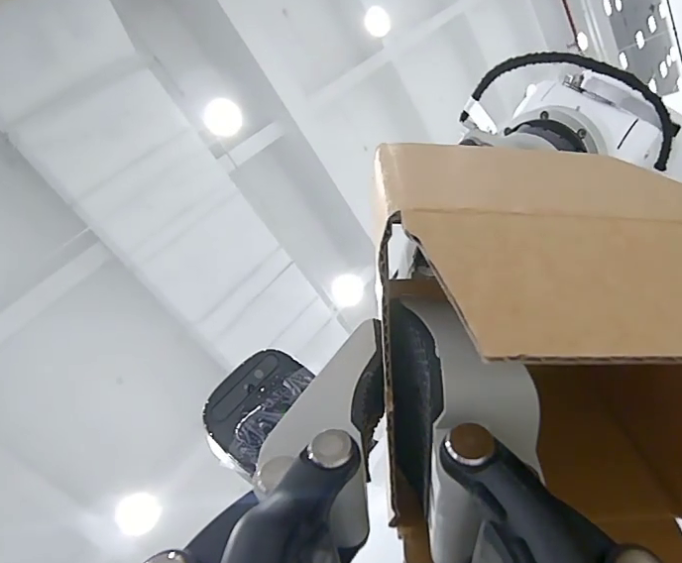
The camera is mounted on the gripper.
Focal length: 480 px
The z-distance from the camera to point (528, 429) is 0.3 ft.
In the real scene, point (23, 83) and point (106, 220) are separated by 3.1 ft, point to point.
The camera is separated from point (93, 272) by 12.1 ft.
